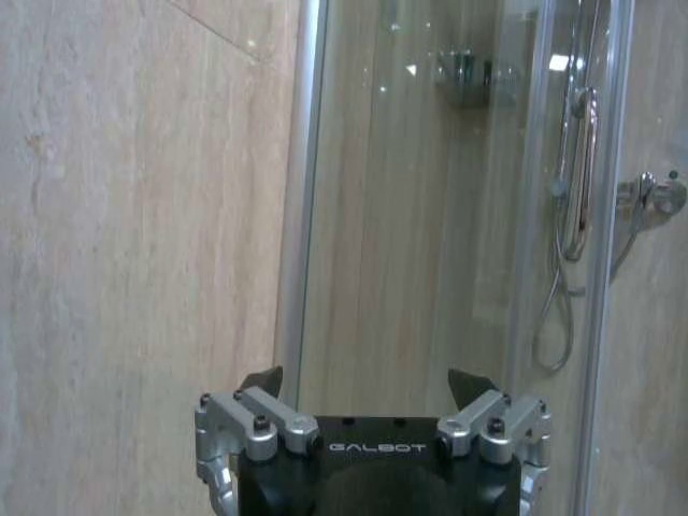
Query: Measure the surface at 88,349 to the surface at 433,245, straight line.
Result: 44.6cm
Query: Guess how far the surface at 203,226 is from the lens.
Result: 49.6cm
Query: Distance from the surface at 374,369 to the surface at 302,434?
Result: 44.2cm
